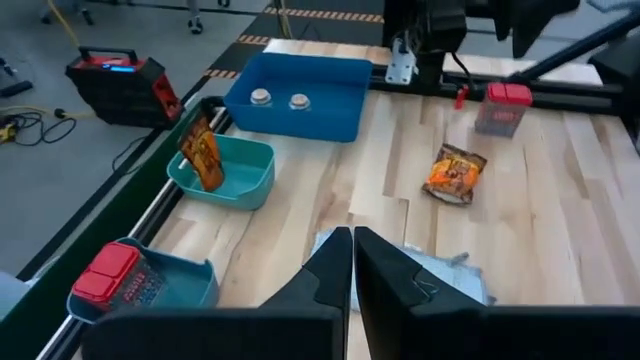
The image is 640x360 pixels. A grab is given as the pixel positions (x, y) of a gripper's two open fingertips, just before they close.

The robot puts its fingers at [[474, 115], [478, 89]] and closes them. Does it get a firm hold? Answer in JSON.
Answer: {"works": false, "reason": "slips"}

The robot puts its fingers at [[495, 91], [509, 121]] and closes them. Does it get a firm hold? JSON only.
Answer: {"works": true}

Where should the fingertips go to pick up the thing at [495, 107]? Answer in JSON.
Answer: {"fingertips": [[477, 105], [529, 111]]}

